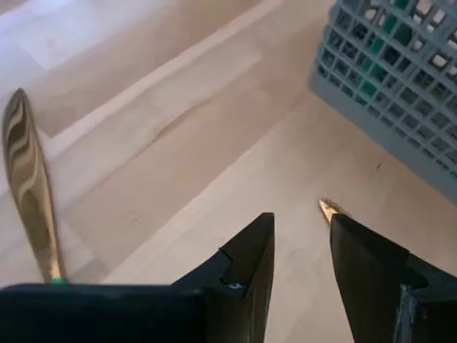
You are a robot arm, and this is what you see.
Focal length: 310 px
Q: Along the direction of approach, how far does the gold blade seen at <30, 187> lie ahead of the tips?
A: Around 7.2 cm to go.
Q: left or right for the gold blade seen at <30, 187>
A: Looks like left.
